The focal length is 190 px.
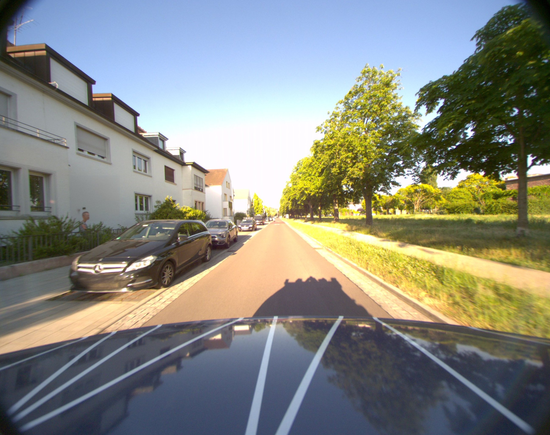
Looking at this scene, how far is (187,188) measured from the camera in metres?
20.6

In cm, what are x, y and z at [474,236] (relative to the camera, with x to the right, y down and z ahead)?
(857, 73, 835)

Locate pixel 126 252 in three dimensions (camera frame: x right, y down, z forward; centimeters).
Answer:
(-336, 73, 435)

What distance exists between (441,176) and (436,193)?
59216mm

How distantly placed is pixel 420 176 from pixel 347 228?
6800mm

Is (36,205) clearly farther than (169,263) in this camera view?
Yes

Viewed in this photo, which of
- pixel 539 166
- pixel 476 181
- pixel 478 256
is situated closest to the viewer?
pixel 478 256

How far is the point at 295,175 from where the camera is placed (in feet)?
144

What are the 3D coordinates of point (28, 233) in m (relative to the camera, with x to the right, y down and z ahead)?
(-8.09, 0.44, 6.32)

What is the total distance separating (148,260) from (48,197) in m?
7.57

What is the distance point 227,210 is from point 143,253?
106ft

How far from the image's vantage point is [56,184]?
803cm

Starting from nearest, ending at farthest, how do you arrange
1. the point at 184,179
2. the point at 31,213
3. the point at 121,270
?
the point at 121,270, the point at 31,213, the point at 184,179

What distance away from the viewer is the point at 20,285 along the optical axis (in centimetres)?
498

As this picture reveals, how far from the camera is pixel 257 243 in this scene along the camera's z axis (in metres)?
12.8

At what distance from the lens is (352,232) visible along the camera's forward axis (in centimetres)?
1520

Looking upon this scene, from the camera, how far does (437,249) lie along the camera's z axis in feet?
24.8

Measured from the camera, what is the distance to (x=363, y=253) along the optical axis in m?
6.88

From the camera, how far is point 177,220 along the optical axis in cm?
1386

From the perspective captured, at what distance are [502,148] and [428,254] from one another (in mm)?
5088

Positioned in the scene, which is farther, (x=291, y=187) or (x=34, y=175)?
(x=291, y=187)

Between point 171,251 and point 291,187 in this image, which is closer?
point 171,251

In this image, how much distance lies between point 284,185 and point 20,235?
4308 cm
